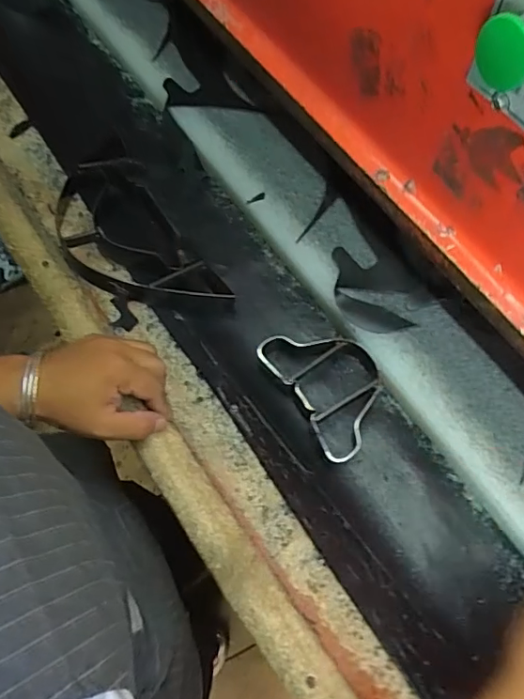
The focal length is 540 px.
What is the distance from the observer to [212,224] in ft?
1.937

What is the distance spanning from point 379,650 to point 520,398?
245 millimetres

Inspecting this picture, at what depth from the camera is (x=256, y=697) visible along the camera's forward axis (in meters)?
1.148

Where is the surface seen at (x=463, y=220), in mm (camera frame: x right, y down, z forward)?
(167, -107, 445)

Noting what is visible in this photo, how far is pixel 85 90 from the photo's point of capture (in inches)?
26.19

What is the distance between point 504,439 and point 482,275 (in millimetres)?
144

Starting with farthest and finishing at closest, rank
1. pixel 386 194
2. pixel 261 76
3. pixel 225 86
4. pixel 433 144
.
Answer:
pixel 225 86 > pixel 261 76 > pixel 386 194 > pixel 433 144

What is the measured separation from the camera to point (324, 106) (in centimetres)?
50.0

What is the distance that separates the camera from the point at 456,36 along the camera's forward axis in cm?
35.5

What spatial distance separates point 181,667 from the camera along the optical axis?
53.7 cm

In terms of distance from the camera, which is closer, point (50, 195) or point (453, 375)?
point (453, 375)

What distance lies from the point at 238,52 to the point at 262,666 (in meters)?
1.173

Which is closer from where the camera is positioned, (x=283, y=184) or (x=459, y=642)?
(x=459, y=642)

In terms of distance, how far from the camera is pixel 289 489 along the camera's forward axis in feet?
1.539

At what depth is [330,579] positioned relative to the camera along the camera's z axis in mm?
450

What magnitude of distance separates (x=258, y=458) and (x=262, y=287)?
0.593 feet

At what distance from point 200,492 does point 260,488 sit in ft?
0.191

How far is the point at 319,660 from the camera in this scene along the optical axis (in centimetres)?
40.5

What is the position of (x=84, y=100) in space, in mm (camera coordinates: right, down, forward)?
(-215, -302, 652)

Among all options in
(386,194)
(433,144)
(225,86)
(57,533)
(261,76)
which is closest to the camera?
(57,533)

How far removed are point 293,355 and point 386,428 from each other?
114 mm

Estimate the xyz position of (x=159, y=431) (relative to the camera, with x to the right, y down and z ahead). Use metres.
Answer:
(-0.089, 0.071, 0.463)

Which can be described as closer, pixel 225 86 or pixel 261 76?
pixel 261 76
